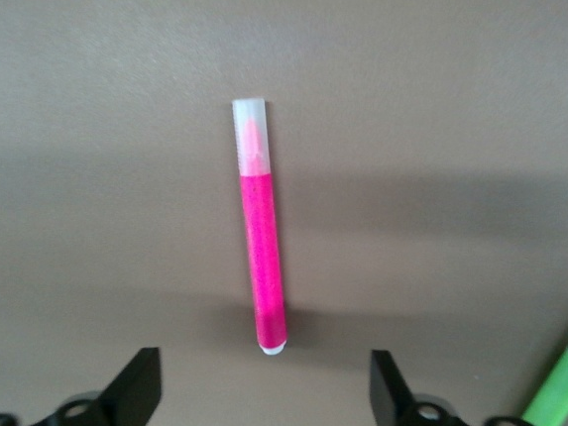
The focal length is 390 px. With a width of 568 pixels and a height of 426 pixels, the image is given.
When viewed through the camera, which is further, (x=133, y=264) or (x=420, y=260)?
(x=133, y=264)

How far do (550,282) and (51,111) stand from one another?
274mm

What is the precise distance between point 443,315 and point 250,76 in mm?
159

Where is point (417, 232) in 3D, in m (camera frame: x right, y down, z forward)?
(0.069, 0.010, 0.194)

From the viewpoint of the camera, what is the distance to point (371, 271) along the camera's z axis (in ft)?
0.66

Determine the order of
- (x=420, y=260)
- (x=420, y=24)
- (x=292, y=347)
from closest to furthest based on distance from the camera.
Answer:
(x=420, y=24)
(x=420, y=260)
(x=292, y=347)

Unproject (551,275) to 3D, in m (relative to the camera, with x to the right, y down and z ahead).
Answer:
(0.137, 0.032, 0.190)

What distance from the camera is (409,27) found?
174mm

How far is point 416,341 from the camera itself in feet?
0.68

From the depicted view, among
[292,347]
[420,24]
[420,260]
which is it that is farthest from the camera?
[292,347]

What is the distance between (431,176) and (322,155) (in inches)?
2.16

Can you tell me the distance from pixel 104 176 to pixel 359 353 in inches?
6.71

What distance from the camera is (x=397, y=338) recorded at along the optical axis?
0.21 meters

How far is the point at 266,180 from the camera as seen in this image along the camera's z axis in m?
0.19

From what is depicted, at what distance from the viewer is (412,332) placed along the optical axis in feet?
0.68

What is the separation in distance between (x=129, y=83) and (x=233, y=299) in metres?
0.13

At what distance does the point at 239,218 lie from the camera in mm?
205

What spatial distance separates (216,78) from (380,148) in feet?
0.28

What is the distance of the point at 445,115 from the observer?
0.591 feet

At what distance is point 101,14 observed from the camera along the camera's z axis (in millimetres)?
190

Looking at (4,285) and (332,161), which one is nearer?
(332,161)

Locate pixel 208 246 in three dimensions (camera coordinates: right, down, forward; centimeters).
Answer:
(-4.1, 1.8, 21.0)
